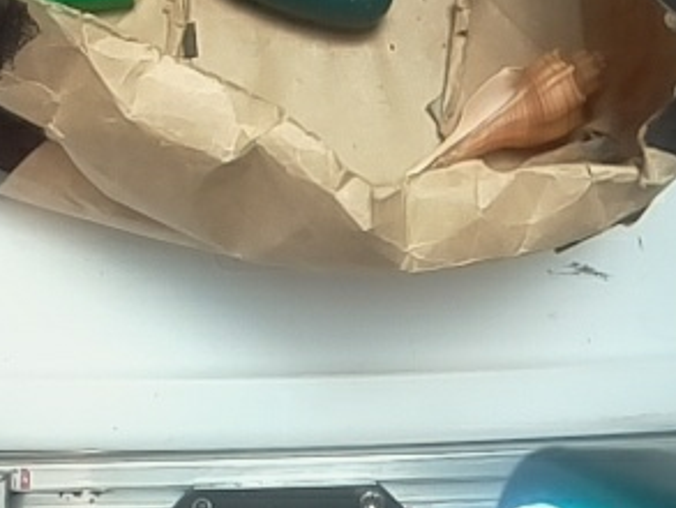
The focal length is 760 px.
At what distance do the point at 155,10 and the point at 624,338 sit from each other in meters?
0.22

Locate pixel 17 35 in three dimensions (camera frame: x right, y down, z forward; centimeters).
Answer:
(-7.8, -5.5, 17.8)

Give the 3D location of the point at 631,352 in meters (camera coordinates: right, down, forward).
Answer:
(0.110, 0.037, 0.308)

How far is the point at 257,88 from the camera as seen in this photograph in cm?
29.7

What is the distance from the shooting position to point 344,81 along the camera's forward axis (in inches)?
11.95

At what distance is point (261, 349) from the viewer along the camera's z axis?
282mm

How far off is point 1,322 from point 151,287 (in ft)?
0.19

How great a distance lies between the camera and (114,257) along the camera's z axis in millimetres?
275

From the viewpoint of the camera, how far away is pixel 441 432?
0.29m

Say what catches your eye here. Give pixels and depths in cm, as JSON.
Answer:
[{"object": "shell", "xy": [517, 114], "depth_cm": 29.0}]

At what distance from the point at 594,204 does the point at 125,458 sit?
0.18 metres

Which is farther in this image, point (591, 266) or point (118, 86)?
point (591, 266)

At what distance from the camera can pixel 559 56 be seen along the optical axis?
290 mm

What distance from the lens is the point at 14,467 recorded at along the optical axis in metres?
0.26

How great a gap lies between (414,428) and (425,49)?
0.15 metres

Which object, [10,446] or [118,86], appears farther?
[10,446]

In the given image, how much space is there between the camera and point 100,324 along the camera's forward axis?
0.27 m
